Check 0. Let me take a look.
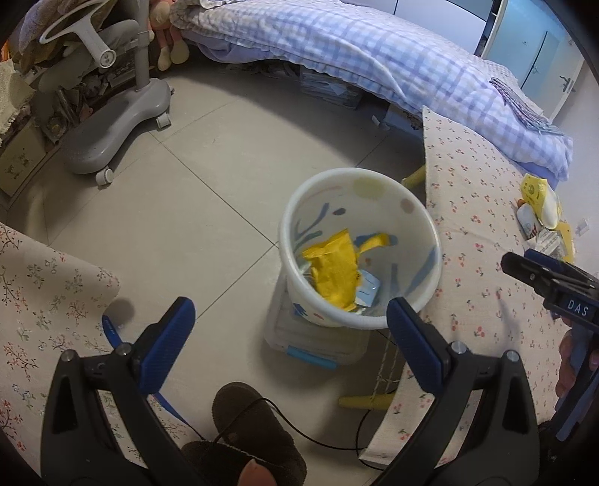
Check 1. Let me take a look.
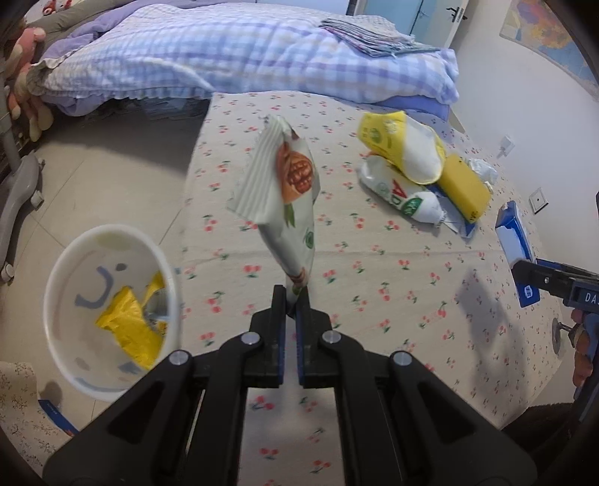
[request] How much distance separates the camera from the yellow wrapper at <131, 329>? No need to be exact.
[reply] Approximately 23cm.
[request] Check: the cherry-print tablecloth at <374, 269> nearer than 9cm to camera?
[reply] Nope.
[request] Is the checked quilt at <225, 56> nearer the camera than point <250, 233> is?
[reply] Nope.
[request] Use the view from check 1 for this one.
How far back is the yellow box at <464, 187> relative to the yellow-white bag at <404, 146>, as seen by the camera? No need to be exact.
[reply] Approximately 3cm.
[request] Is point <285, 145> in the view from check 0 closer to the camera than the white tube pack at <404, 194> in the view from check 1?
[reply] Nope.
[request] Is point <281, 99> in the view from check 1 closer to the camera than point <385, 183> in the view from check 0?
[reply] Nope.
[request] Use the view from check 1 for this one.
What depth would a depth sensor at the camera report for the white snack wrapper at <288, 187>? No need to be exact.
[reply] Approximately 8cm.
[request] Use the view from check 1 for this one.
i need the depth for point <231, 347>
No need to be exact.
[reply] Approximately 7cm.
